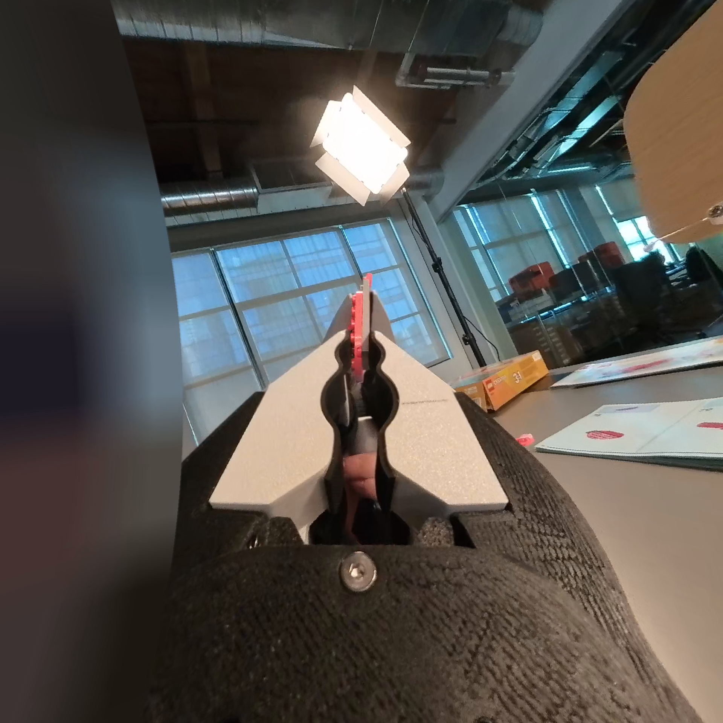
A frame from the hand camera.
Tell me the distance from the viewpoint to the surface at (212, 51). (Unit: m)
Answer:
Around 2.09 metres.
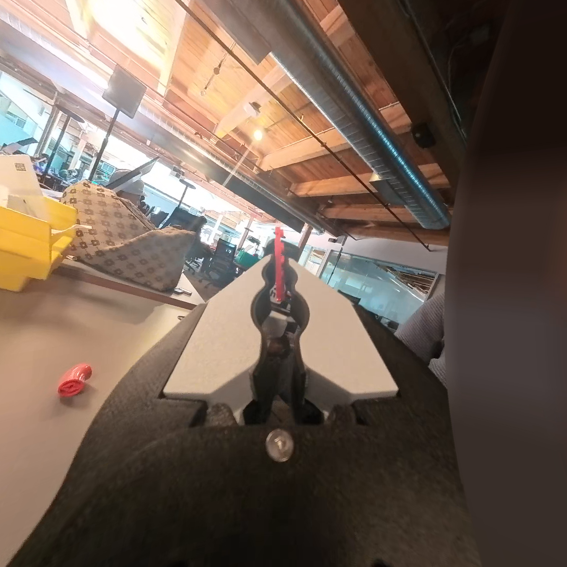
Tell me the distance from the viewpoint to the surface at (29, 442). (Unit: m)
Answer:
Around 0.15 metres.
